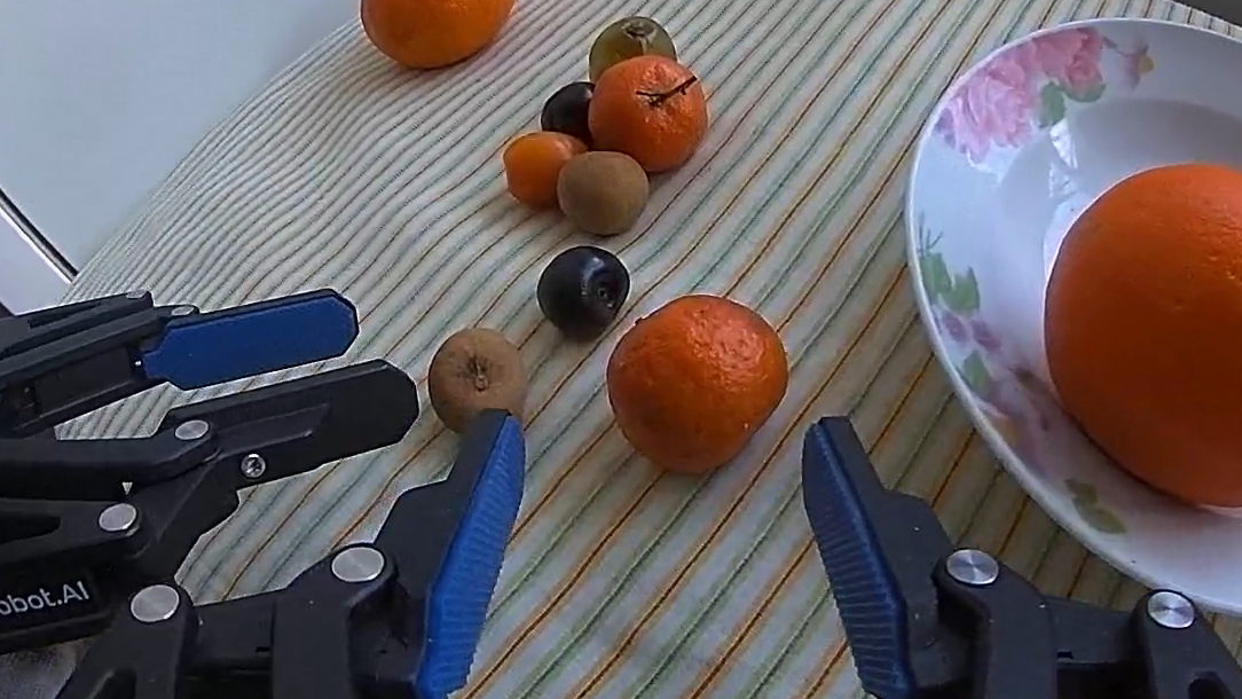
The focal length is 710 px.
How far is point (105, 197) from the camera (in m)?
0.294
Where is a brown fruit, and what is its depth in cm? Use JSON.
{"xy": [477, 379], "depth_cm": 16.3}
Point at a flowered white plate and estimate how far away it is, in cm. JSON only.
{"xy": [1007, 148], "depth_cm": 17.4}
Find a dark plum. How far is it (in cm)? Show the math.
Pixel: (583, 291)
Opposite edges: (551, 323), (617, 257)
Apparent span = sqrt((617 - 551)**2 + (323 - 257)**2) = 93 px
Physical span ~ 2.4 cm
Distance from the camera = focal length * physical span / apparent span = 710 * 2.4 / 93 = 18.3 cm
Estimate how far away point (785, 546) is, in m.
0.141
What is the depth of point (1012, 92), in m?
0.180
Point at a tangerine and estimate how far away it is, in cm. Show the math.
Pixel: (698, 383)
Opposite edges: (633, 449), (751, 309)
Apparent span = sqrt((751 - 633)**2 + (449 - 309)**2) = 183 px
Physical span ~ 3.8 cm
Distance from the camera = focal length * physical span / apparent span = 710 * 3.8 / 183 = 14.7 cm
